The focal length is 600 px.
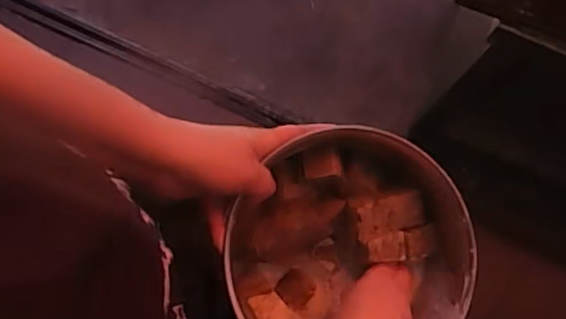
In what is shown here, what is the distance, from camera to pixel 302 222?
522 mm

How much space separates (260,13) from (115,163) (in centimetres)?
136.2

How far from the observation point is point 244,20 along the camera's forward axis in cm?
172.0

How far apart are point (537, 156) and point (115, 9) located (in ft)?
3.945

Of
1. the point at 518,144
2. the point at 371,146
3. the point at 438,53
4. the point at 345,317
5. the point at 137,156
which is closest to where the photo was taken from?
the point at 137,156

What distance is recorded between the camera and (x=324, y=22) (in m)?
1.712

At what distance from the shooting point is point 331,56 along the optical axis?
1.702m

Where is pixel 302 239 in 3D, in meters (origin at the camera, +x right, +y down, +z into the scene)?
(0.018, 0.073, 0.545)

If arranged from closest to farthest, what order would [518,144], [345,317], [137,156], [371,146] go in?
1. [137,156]
2. [345,317]
3. [371,146]
4. [518,144]

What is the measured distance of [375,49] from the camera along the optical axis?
1.686 metres

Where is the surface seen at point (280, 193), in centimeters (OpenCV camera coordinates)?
(-0.2, 3.0, 53.4)

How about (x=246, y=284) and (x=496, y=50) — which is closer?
(x=246, y=284)

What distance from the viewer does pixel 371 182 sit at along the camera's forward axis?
55.0cm

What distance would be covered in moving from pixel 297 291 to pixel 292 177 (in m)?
0.114

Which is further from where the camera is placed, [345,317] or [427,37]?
[427,37]

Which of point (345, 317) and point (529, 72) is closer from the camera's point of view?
point (345, 317)

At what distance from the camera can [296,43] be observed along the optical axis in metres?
1.715

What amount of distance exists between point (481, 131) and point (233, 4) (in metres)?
0.794

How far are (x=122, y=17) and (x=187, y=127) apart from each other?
4.587 ft

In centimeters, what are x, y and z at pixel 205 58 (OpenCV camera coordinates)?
(-21.9, -28.7, 172.1)

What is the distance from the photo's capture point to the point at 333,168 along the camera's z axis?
1.709 feet

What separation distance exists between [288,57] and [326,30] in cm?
13.2

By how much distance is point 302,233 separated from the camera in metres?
0.533
